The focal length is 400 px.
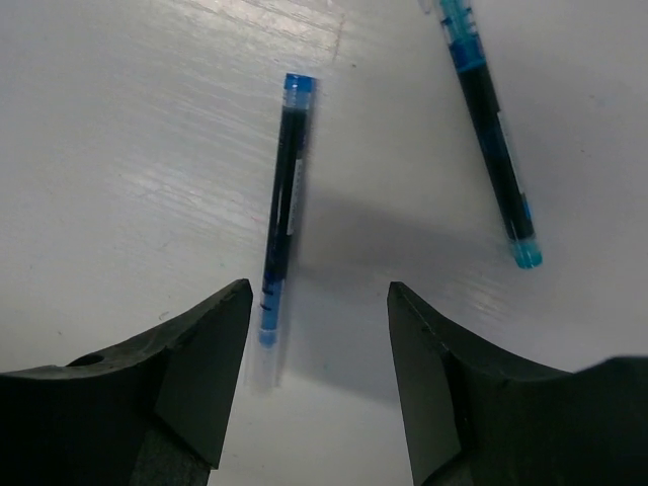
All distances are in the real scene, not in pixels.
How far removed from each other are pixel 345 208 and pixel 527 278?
0.254ft

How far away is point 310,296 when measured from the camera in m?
0.170

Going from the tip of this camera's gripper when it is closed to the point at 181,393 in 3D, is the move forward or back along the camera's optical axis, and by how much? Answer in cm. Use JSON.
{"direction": "back", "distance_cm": 6.4}

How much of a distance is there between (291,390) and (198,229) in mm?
89

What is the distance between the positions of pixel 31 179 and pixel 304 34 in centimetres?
12.6

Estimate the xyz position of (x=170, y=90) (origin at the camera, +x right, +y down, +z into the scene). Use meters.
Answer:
(-0.059, -0.054, 0.143)

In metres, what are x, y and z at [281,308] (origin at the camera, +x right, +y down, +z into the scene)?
(-0.022, 0.030, 0.173)

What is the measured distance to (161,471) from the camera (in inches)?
3.09

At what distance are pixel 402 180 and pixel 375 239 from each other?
26 mm

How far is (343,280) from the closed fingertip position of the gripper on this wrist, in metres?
0.019

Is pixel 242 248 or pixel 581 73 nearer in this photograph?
pixel 581 73

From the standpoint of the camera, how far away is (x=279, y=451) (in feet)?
0.686

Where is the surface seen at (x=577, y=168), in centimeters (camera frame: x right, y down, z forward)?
(8.6, -2.5, 13.9)

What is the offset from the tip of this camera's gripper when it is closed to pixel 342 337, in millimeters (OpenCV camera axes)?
(10, 24, 28)

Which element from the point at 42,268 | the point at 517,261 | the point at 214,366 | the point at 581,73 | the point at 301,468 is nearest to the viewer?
the point at 214,366

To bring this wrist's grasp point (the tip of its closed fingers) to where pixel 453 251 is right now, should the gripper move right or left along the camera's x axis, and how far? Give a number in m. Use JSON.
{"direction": "right", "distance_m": 0.053}

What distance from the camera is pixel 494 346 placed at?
87 millimetres

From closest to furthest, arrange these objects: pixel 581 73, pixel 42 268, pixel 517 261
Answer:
pixel 581 73, pixel 517 261, pixel 42 268

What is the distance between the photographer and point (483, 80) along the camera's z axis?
126 millimetres

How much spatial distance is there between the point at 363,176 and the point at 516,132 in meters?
0.055

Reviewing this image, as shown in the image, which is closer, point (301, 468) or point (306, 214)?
point (306, 214)

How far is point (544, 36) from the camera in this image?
12.5 centimetres

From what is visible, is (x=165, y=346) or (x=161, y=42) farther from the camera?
(x=161, y=42)

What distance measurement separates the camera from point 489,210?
14.8 centimetres

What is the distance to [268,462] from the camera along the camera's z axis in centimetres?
21.3

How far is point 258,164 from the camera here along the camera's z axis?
150mm

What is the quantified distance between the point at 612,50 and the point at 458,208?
0.224 ft
